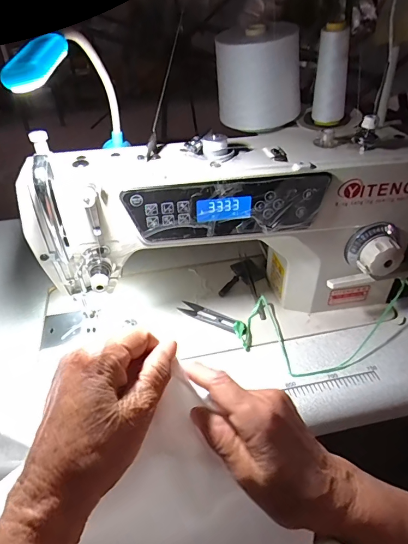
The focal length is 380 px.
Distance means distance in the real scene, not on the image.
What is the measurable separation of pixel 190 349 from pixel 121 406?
10.49 inches

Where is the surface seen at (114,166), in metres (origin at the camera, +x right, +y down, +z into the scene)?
(-0.088, -0.104, 0.377)

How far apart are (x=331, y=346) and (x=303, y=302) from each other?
0.221ft

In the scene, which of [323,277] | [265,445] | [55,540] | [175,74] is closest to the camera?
[55,540]

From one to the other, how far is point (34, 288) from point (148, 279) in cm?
16.8

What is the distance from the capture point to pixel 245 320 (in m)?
0.500

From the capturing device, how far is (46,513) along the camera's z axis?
7.42 inches

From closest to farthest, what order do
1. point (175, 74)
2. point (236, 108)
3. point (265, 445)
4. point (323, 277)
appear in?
1. point (265, 445)
2. point (323, 277)
3. point (236, 108)
4. point (175, 74)

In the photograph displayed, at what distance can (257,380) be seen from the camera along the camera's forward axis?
44.6 centimetres

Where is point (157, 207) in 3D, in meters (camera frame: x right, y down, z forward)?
(-0.045, -0.063, 0.375)

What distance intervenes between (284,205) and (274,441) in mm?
232

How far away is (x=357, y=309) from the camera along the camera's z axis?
508 millimetres

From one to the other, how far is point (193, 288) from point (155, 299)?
57 mm

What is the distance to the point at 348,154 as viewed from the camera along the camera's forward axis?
39.6 centimetres

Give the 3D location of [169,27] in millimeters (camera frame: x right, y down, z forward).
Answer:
(-186, -1333, 2085)

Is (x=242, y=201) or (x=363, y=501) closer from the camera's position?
(x=363, y=501)

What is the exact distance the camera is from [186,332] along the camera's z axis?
19.62 inches

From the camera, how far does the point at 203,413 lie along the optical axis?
27.9cm

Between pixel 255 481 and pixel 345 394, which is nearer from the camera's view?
pixel 255 481

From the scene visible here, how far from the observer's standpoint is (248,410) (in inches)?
10.19

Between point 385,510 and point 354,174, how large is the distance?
0.959 feet

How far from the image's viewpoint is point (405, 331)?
0.469 meters

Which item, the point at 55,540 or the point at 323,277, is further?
the point at 323,277
